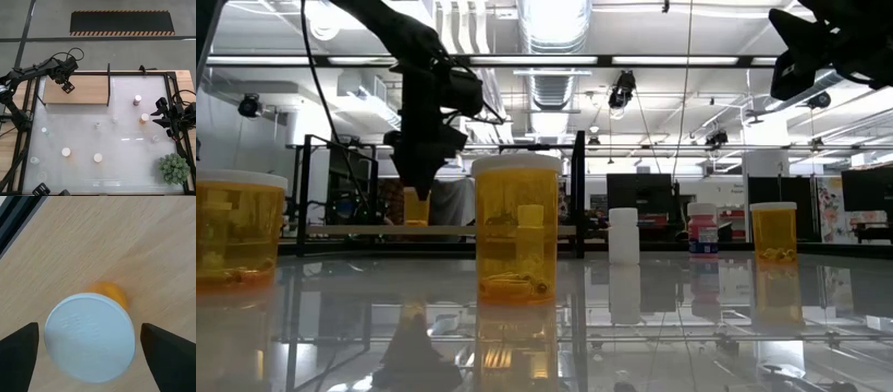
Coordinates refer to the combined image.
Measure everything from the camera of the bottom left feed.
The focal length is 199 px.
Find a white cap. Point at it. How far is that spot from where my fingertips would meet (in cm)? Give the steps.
Where the fingertips would meet: pixel (91, 331), depth ~ 11.0 cm
White cap: pixel (88, 345), depth ~ 9.3 cm
Forward = object depth - fingertip depth = 9.3 - 11.0 = -1.7 cm
Right of the fingertips ~ -0.3 cm
Down from the fingertips ~ 0.4 cm
Distance = sqrt(forward**2 + right**2 + down**2) = sqrt((-1.7)**2 + (-0.3)**2 + 0.4**2) = 1.8 cm
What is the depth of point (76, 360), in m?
0.096
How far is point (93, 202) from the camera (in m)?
0.141
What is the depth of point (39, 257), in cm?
15.9
